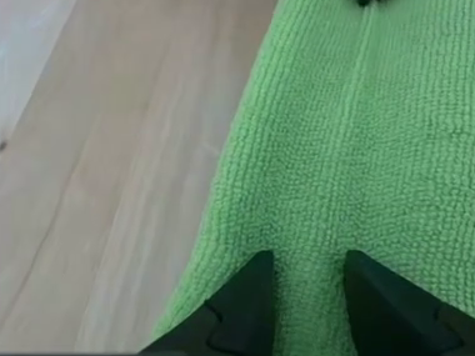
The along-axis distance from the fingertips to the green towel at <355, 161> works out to 20 millimetres.
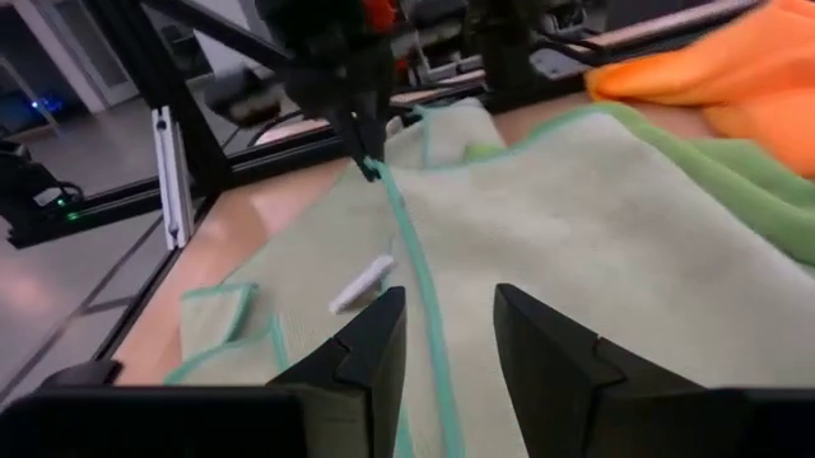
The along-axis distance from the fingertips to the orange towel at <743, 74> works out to 224 millimetres.
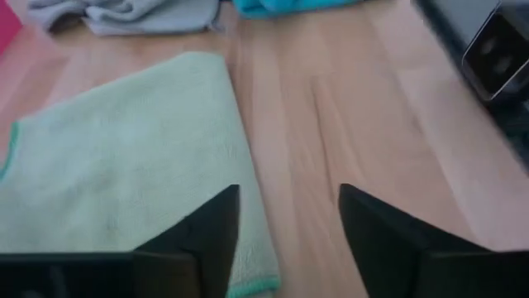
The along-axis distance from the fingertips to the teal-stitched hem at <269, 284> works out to 14 millimetres.
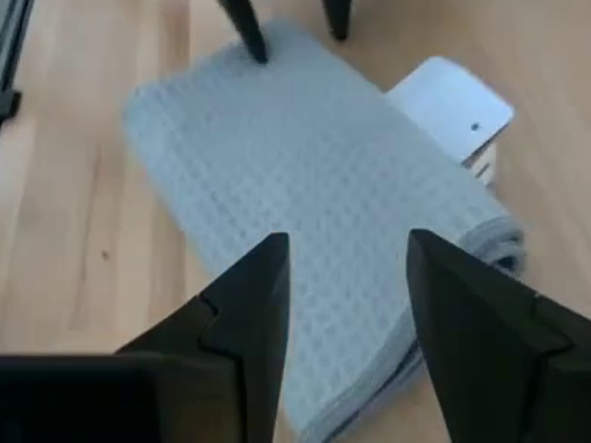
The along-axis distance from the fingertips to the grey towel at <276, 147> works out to 121 millimetres.
